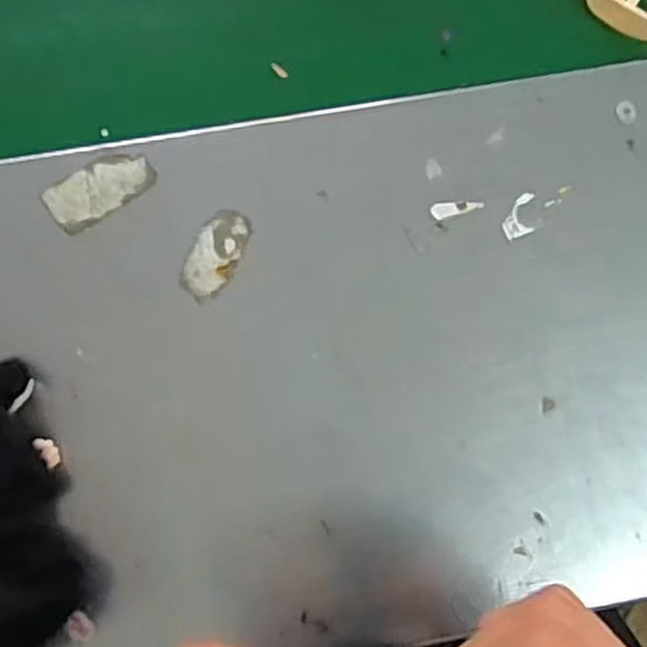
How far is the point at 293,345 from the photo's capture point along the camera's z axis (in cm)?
34.3

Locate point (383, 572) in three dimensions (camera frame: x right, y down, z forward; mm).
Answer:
(25, 103, 317)

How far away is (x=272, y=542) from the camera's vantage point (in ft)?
1.051

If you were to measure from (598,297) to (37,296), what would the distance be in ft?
0.811

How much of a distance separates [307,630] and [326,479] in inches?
2.38

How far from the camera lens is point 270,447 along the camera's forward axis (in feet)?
1.087

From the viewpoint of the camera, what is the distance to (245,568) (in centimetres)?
31.8

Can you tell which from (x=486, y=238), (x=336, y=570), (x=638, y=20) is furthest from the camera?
(x=638, y=20)

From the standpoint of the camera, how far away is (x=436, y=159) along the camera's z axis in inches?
14.18

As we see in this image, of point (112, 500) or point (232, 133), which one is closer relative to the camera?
point (112, 500)

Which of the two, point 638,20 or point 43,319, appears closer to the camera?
point 43,319

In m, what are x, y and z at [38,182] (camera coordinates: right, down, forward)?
(-0.127, -0.062, 0.362)

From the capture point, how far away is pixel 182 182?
36.0 centimetres

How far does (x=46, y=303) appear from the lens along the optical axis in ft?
1.145

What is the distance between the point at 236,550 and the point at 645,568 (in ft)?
0.551

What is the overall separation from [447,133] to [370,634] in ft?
0.731

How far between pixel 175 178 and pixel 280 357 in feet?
0.314

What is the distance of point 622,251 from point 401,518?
156 millimetres

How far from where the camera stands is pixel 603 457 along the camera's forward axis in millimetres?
324

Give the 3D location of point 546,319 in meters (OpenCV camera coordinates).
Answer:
(0.099, -0.001, 0.340)

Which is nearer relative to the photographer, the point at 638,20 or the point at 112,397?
the point at 112,397

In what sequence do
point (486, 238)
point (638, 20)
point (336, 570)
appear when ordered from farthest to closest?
1. point (638, 20)
2. point (486, 238)
3. point (336, 570)

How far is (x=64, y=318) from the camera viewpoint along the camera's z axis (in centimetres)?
34.7
